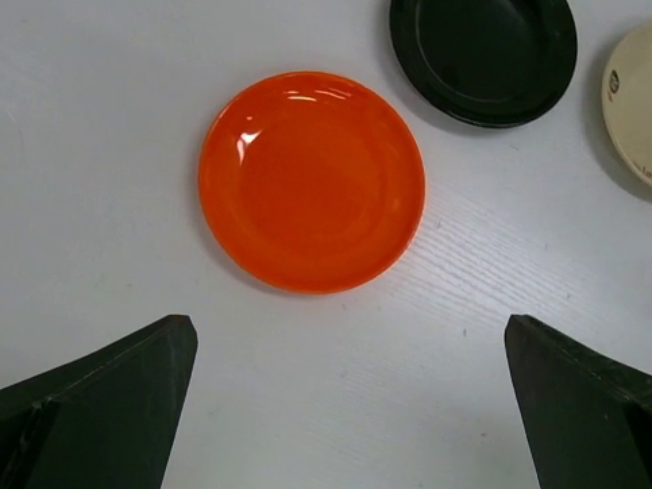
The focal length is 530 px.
In a horizontally flipped, selfie-style version of this photo, is the black plate at (482, 23) on the right or left?
=> Left.
Suppose someone pokes the black plate at (482, 23) so it slides right in the picture; does it go away from the centre or toward the centre of the frame?
=> Away from the centre.
